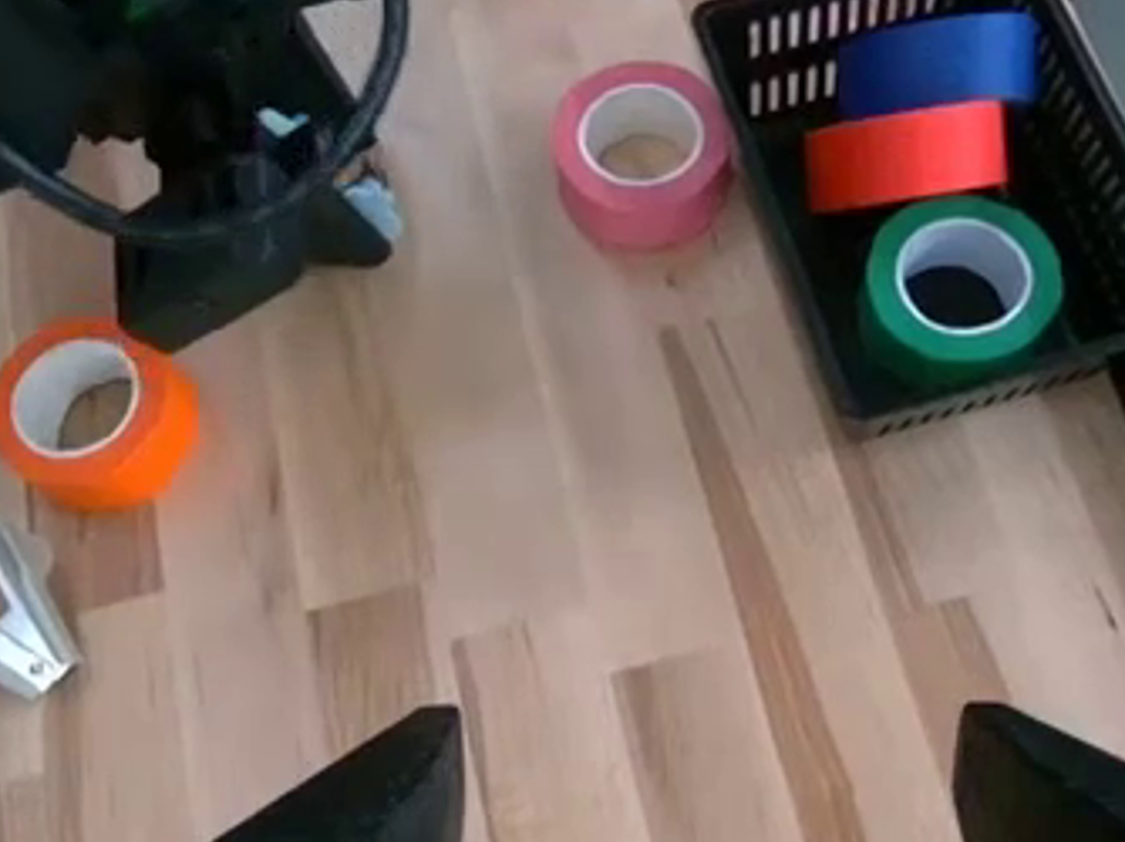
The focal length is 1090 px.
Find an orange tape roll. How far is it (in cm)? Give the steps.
Pixel: (99, 476)
Edge pixels: (9, 361), (174, 472)
Span in pixels = sqrt((174 - 9)**2 + (472 - 361)**2) = 199 px
Actual span ~ 6.4 cm
Distance = focal length * actual span / span in pixels = 1090 * 6.4 / 199 = 35.1 cm
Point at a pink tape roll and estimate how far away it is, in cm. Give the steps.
Pixel: (645, 99)
Edge pixels: (641, 62), (641, 247)
Span in pixels = 247 - 62 = 185 px
Actual span ~ 6.6 cm
Distance = focal length * actual span / span in pixels = 1090 * 6.6 / 185 = 38.9 cm
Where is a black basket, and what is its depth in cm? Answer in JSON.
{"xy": [773, 31], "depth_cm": 36.3}
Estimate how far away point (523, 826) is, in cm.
32.6
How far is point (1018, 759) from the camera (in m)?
0.091
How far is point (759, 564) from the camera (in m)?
0.347
